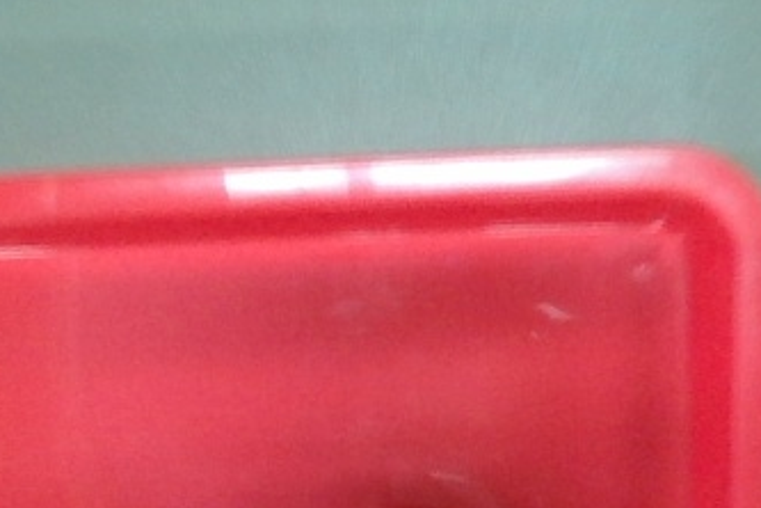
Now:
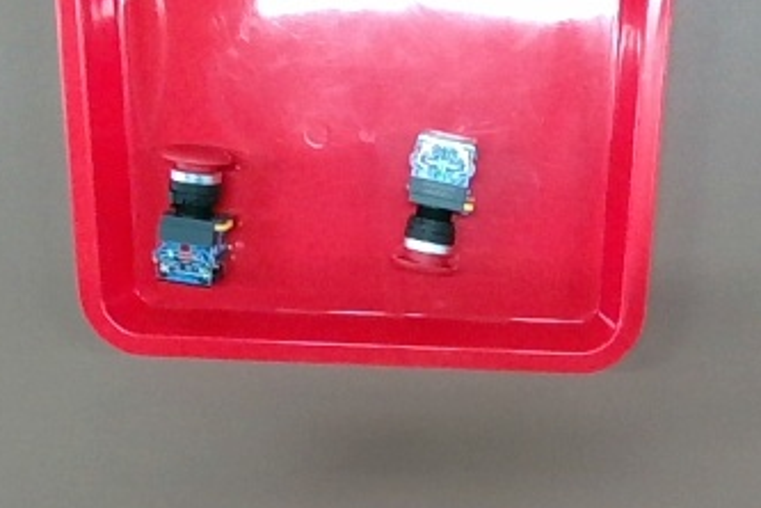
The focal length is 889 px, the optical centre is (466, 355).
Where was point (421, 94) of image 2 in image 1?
[376, 476]
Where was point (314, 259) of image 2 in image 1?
out of view
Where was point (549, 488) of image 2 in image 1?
out of view
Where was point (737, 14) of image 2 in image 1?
out of view
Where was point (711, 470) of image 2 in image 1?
out of view
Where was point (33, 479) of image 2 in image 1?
out of view
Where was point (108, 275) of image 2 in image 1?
out of view
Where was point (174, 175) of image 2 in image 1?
out of view
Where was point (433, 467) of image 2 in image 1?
out of view
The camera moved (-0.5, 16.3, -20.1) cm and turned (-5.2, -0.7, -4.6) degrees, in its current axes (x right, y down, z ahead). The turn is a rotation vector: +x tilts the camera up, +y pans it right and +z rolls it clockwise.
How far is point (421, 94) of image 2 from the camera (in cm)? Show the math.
In image 1: (376, 476)
Lens distortion: small
With the camera's turn undone = (376, 476) rotated by (5.2, 0.7, 4.6) degrees = (382, 388)
Disparity in y = 388 - 94 = 294 px
Pixels from centre = 388 - 355 = 33 px
Depth = (focal length * move down - pixels from centre * move ahead) / disparity = (889 * 16.3 - 33 * (-20.1)) / 294 = (14490.7 - (-663.3)) / 294 = 15154 / 294 = 51.5 cm
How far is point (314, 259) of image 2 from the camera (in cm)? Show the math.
In image 1: out of view, so can't triangulate
Depth by eye: about 54.0 cm
